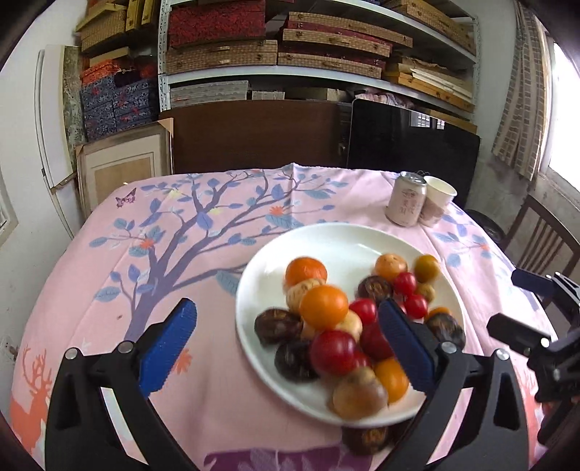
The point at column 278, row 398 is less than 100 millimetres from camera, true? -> No.
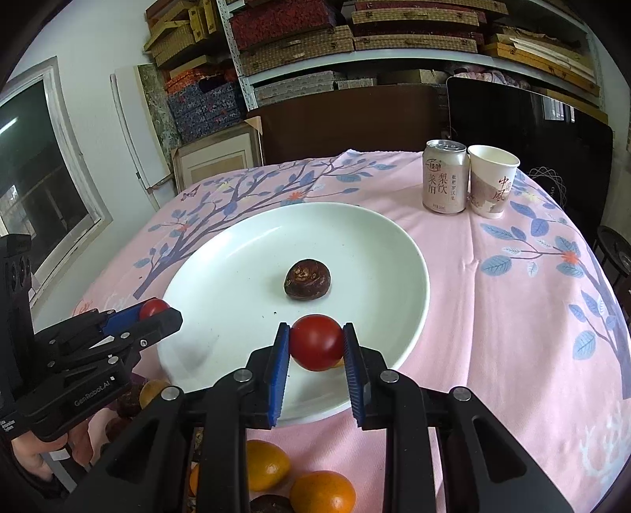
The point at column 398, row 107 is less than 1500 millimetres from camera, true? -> Yes.
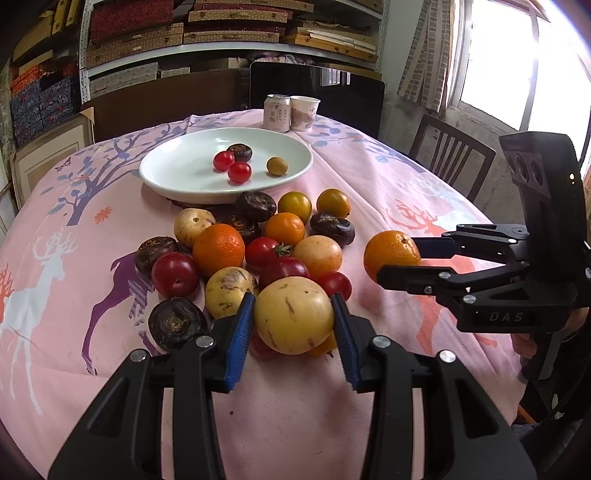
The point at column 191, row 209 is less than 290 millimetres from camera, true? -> Yes.
